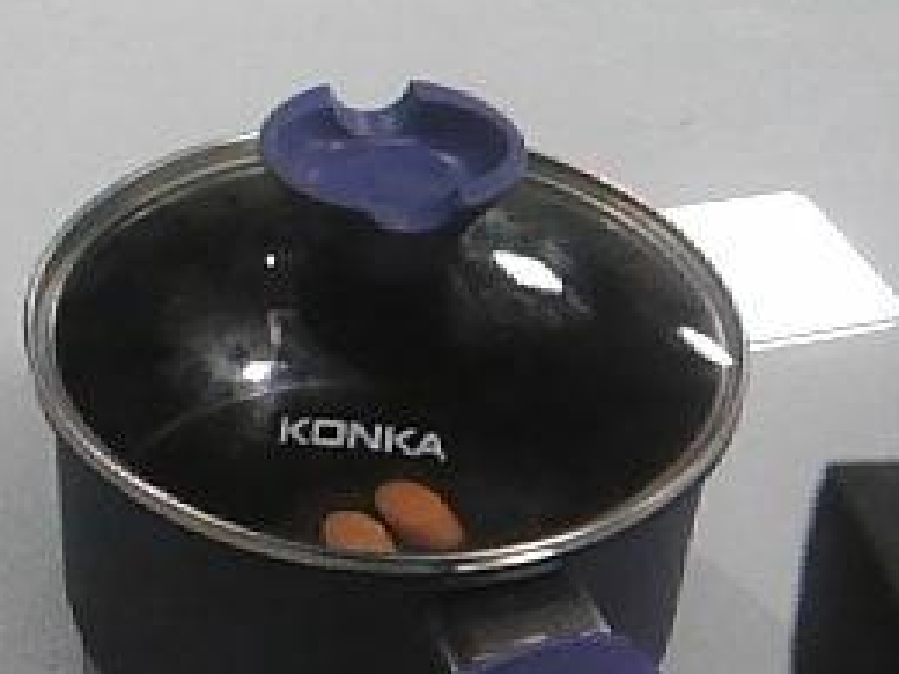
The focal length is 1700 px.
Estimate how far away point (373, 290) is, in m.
0.39
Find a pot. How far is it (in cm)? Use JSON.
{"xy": [414, 470], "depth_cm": 35.1}
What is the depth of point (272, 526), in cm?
34.8
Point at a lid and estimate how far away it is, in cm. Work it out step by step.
Position in the image: (439, 303)
Edge pixels: (29, 328), (737, 328)
Span in the image = 737 − 29 = 708 px
True span ≈ 17.0 cm
Distance from the camera = focal length × true span ÷ span in the image = 1700 × 17.0 ÷ 708 = 40.8 cm
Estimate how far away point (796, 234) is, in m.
0.60
